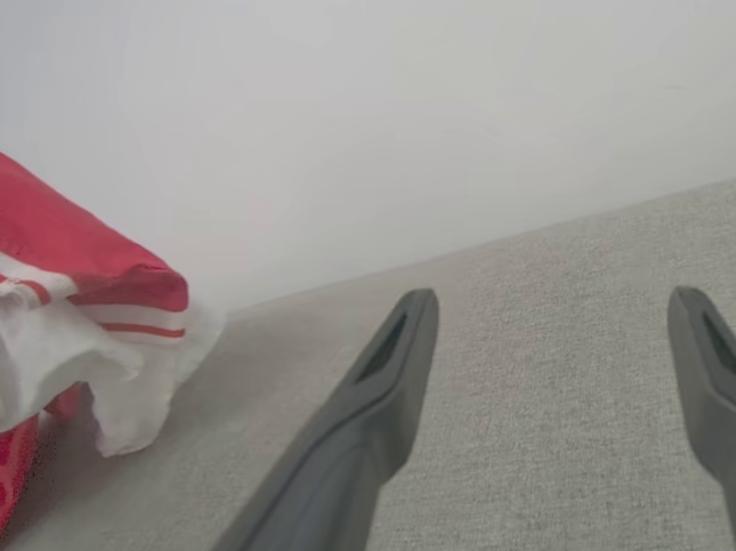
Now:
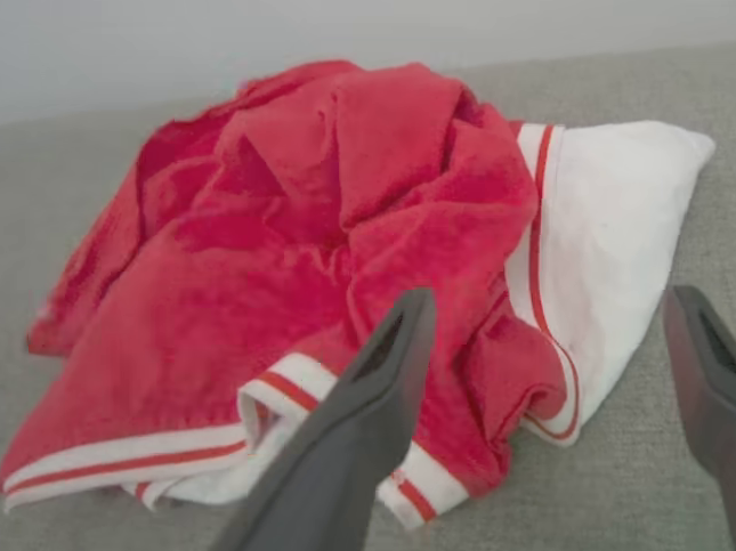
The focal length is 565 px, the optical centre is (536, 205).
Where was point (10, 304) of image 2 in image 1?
[200, 507]
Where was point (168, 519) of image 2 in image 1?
out of view
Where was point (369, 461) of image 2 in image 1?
on the gripper
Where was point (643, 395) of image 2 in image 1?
out of view
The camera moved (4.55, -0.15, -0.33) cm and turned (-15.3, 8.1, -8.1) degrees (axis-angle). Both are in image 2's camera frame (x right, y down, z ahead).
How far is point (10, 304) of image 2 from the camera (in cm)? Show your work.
Match in image 1: (200, 507)
Lens distortion: too large to triangulate
Depth by eye ≈ 27.2 cm
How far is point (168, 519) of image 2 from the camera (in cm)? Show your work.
Match in image 1: out of view, so can't triangulate
Depth by eye ≈ 18.5 cm
